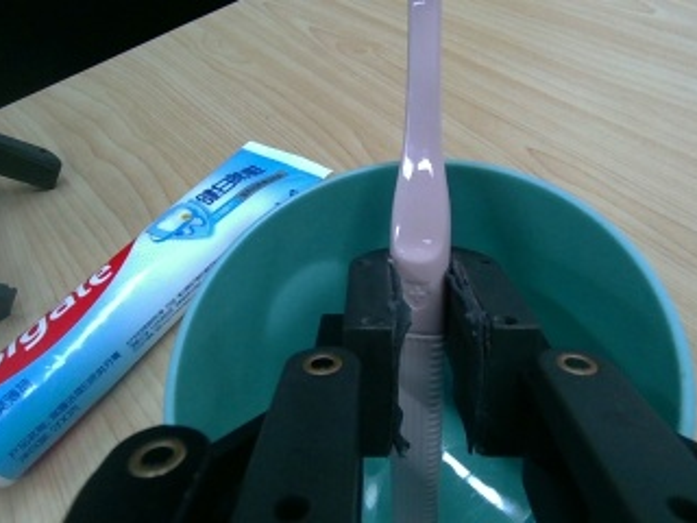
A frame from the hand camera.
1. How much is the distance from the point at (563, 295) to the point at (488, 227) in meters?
0.027m.
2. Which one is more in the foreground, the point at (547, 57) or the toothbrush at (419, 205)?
The toothbrush at (419, 205).
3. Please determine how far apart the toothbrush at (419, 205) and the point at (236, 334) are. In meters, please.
0.049m.
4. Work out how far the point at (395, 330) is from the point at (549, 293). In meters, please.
0.050m.
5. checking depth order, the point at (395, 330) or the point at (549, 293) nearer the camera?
The point at (395, 330).
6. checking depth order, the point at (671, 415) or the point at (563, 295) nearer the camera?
The point at (671, 415).
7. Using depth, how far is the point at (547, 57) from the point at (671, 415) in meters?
0.297m.
